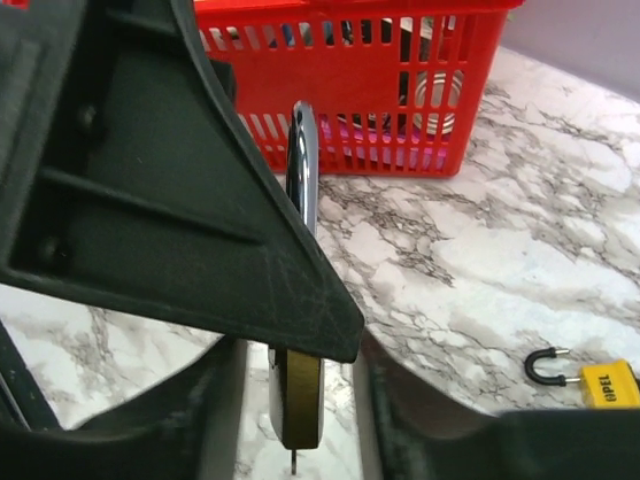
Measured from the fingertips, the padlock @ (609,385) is 32 cm away.
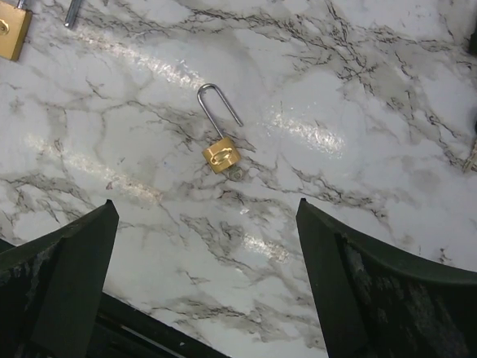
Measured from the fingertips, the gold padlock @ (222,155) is 16 cm away.
